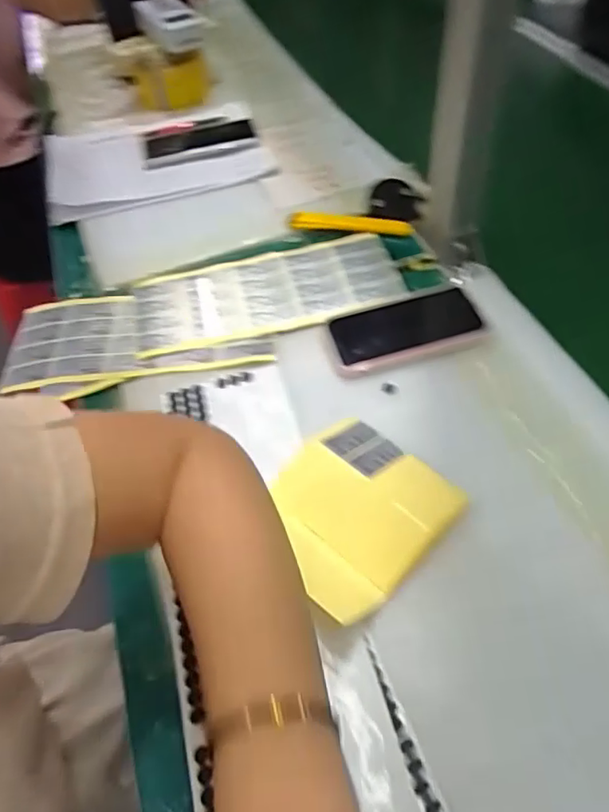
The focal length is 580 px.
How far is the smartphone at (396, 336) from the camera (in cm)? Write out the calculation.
Edge pixels: (331, 351), (477, 310)
Actual size across the line of sight ~ 14.4 cm
Size in pixels = sqrt((477 - 331)**2 + (351 - 310)**2) = 152 px
Depth = focal length * actual size / size in pixels = 580 * 14.4 / 152 = 54.9 cm
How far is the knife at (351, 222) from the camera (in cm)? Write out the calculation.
Edge pixels: (288, 220), (413, 228)
Actual size across the line of sight ~ 14.3 cm
Size in pixels = sqrt((413 - 288)**2 + (228 - 220)**2) = 125 px
Depth = focal length * actual size / size in pixels = 580 * 14.3 / 125 = 66.4 cm
